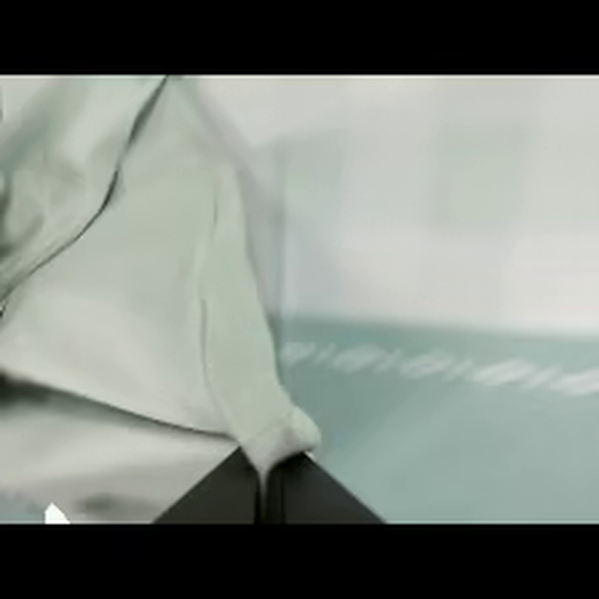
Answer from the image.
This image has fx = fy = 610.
1. Report the depth value at the spot at (129, 97). (in cm) Use a full sentence.
From where the picture was taken, the spot at (129, 97) is about 32.6 cm away.
2. The spot at (330, 137) is how far from the camera, in cm? Use a full sentence.
Seen from the camera, the spot at (330, 137) lies at a depth of 29.7 cm.
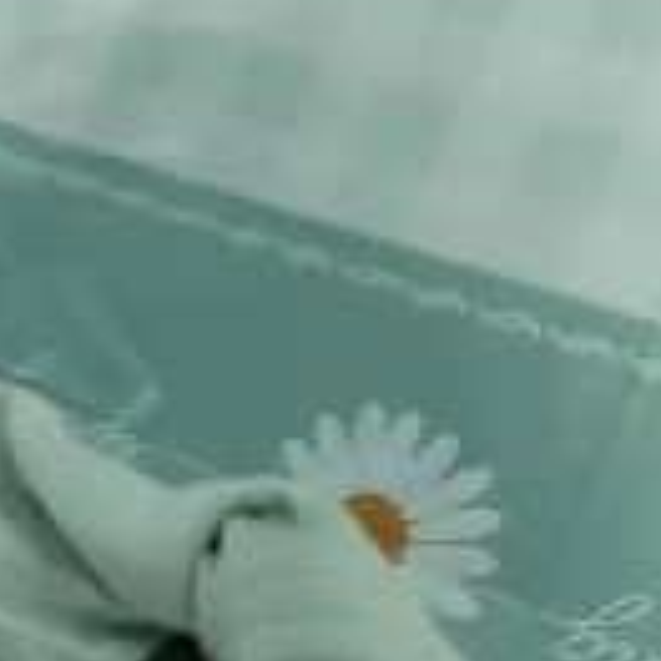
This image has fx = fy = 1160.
3. Report the depth value at the spot at (431, 305). (in cm) Use a full sentence.
From where the picture was taken, the spot at (431, 305) is about 54.3 cm away.
4. The spot at (83, 128) is how far from the camera, in cm? Use a full sentence.
Seen from the camera, the spot at (83, 128) lies at a depth of 62.2 cm.
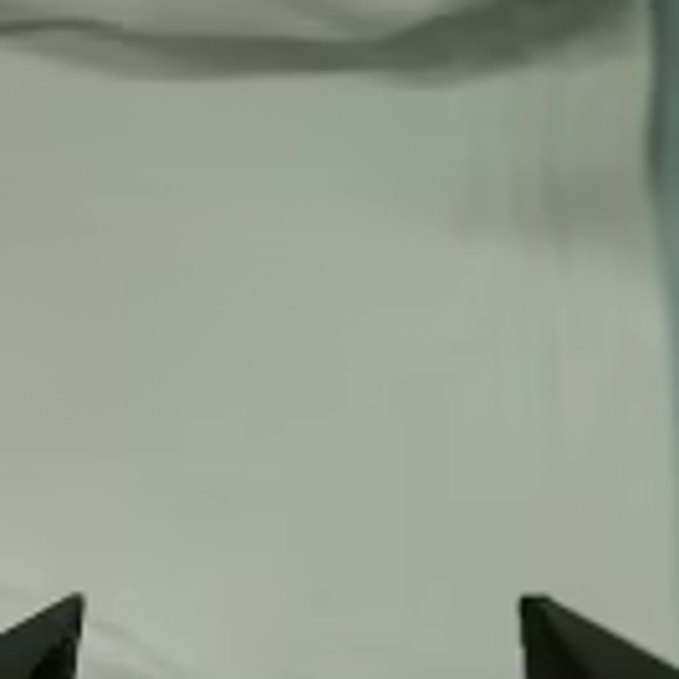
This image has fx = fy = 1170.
5. Report the depth value at the spot at (431, 227). (in cm) Use a full sentence.
From where the picture was taken, the spot at (431, 227) is about 22.9 cm away.
6. The spot at (671, 380) is how far from the camera, in cm? Use a full sentence.
Seen from the camera, the spot at (671, 380) lies at a depth of 21.6 cm.
